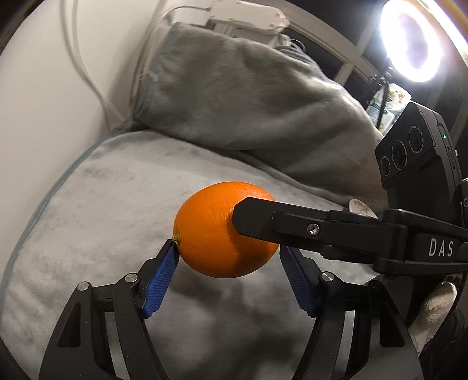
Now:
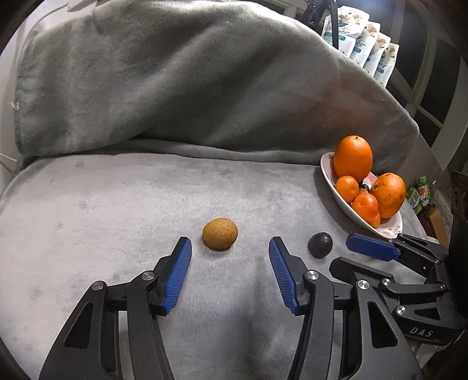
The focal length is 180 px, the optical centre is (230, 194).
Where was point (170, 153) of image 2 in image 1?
[262, 170]
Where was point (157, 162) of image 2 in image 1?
[255, 173]
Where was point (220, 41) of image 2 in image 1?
[319, 114]
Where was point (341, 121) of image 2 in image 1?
[368, 180]
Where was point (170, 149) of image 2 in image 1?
[262, 167]
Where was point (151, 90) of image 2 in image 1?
[272, 127]
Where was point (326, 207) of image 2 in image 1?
hidden
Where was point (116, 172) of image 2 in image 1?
[229, 170]
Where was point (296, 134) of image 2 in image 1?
[338, 182]
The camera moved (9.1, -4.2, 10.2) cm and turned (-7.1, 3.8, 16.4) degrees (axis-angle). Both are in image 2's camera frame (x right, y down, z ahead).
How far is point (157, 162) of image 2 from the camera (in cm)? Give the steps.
In image 1: (255, 173)
Lens distortion: too large to triangulate
Estimated depth ≈ 19.5 cm
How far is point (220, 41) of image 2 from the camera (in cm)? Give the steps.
In image 1: (319, 114)
Lens distortion: too large to triangulate
Estimated depth ≈ 12.8 cm
